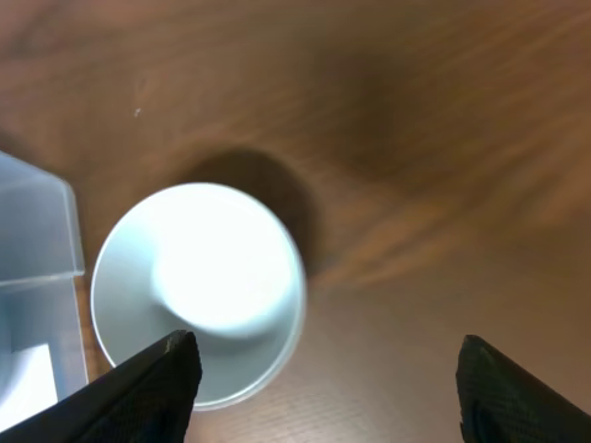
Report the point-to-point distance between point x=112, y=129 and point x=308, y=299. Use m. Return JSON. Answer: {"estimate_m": 0.181}
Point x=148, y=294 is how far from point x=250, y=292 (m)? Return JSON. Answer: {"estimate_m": 0.065}
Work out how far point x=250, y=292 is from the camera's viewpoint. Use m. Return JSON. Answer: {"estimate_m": 0.256}
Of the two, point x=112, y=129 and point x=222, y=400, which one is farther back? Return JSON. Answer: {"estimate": "point x=112, y=129"}
